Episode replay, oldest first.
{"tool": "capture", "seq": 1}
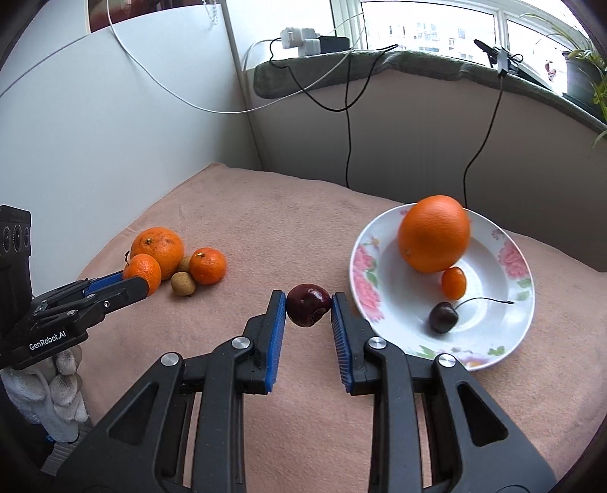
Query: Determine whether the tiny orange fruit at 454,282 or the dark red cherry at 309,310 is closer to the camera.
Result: The dark red cherry is closer.
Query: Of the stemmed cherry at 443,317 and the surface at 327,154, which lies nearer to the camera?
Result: The stemmed cherry at 443,317 is nearer.
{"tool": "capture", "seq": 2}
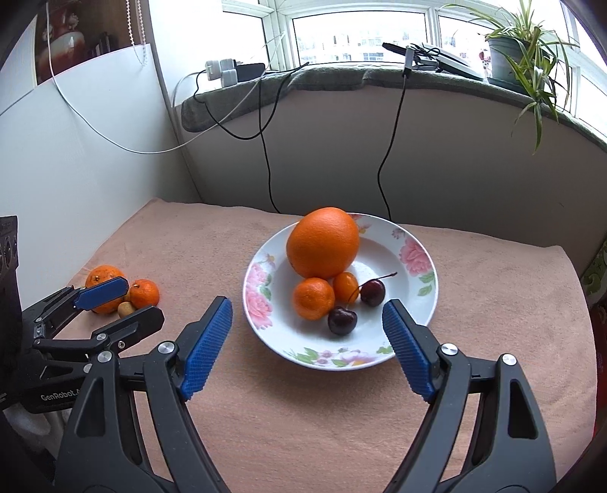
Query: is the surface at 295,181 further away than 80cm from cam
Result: No
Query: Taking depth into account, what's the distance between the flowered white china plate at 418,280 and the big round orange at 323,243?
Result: It comes to 9.5cm.
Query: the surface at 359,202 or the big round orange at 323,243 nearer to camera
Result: The big round orange at 323,243 is closest.
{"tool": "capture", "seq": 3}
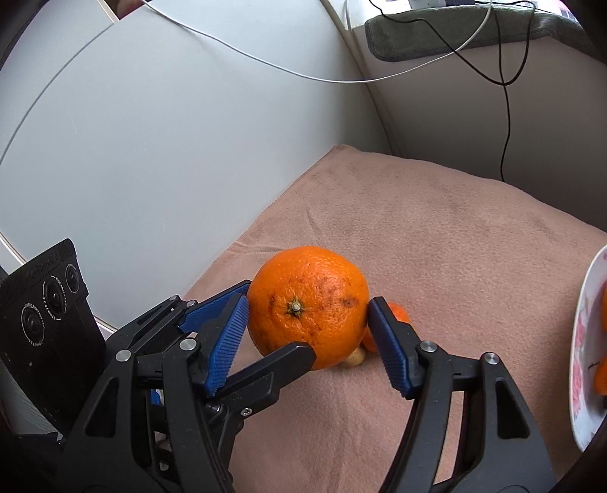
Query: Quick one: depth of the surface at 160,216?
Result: 26.3cm or so.
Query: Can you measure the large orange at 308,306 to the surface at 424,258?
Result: 14.0cm
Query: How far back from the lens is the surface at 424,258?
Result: 19.4cm from the camera.
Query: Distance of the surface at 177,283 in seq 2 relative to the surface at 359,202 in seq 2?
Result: Around 34.3cm.
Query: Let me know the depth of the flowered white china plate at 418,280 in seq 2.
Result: Roughly 19.6cm from the viewpoint.
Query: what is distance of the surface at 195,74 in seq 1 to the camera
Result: Around 35.2cm.
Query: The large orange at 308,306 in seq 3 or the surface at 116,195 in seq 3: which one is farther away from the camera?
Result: The surface at 116,195 in seq 3 is the farther one.
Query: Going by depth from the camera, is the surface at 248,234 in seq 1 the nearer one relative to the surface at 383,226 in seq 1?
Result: No
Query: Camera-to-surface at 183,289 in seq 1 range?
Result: I'd estimate 22.2cm.
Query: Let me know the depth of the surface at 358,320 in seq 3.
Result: The camera is 11.1cm from the surface at 358,320 in seq 3.
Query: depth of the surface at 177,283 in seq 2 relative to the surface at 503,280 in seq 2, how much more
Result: The surface at 177,283 in seq 2 sits 7.3cm further back.
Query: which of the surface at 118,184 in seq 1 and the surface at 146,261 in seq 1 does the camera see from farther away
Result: The more distant is the surface at 118,184 in seq 1.
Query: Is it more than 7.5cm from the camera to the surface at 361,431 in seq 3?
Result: Yes
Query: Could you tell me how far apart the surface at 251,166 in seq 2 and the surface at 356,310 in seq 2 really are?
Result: Best guess: 38.2cm.
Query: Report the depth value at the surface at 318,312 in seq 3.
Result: Its depth is about 10.5cm.
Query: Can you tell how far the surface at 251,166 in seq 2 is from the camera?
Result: I'd estimate 47.2cm.
